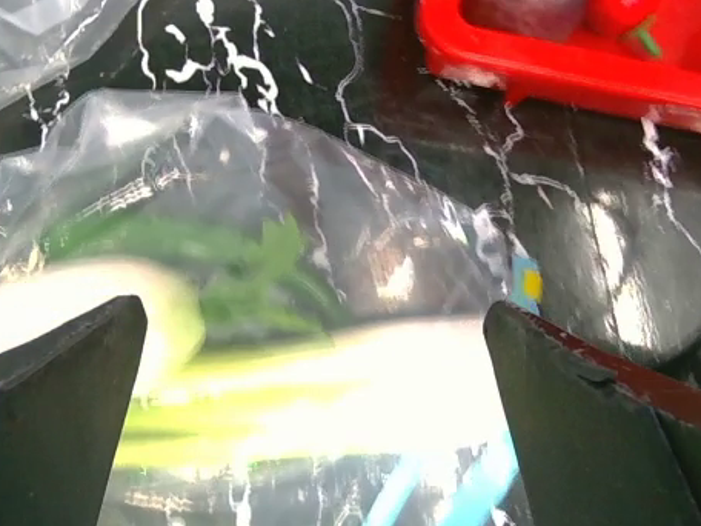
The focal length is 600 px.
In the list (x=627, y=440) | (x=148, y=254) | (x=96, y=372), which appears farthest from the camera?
(x=148, y=254)

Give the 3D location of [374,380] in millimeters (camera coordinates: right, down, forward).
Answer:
(11, 53, 276)

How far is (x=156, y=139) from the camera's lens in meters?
0.297

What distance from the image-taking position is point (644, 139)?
1.056ft

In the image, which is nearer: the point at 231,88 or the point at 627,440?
the point at 627,440

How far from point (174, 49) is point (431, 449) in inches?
9.44

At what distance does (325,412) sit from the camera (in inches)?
10.87

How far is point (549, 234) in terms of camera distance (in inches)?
12.50

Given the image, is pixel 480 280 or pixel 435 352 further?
pixel 480 280

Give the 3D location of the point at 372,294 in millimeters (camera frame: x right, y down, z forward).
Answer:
(11, 16, 309)

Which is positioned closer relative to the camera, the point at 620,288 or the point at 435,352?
the point at 435,352

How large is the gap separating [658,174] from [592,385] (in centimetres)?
26.6

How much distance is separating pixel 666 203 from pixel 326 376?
0.203m

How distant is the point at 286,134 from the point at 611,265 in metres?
0.183

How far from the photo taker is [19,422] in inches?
3.47

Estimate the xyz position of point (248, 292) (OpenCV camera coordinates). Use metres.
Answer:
(-0.052, 0.015, 0.301)

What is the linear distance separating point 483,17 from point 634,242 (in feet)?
0.492

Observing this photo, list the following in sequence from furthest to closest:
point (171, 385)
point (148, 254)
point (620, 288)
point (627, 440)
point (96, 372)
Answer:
1. point (620, 288)
2. point (148, 254)
3. point (171, 385)
4. point (96, 372)
5. point (627, 440)

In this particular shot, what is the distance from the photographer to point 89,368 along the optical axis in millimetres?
114

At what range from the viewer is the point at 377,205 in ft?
1.012

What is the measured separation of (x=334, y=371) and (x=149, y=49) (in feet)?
0.607

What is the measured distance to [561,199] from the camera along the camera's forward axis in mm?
318

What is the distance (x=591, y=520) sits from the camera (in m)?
0.099
